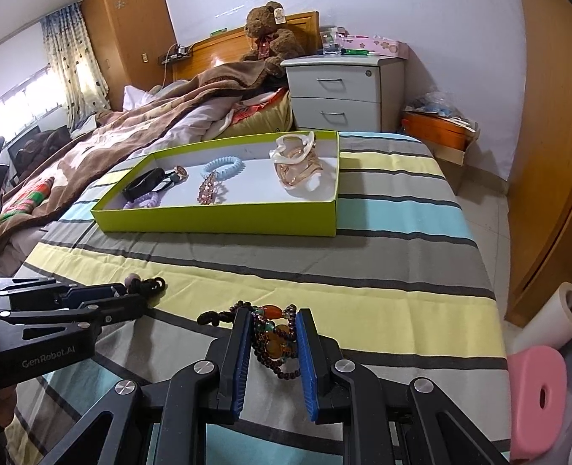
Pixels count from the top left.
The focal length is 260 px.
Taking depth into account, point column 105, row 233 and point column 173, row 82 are 224.5 cm apart.
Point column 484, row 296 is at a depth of 13.8 cm.
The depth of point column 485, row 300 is 13.6 cm.
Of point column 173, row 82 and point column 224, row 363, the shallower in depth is point column 224, row 363.
